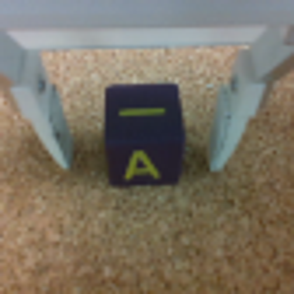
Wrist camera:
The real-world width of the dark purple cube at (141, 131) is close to 3.4 centimeters.
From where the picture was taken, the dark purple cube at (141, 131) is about 16.0 centimeters away.
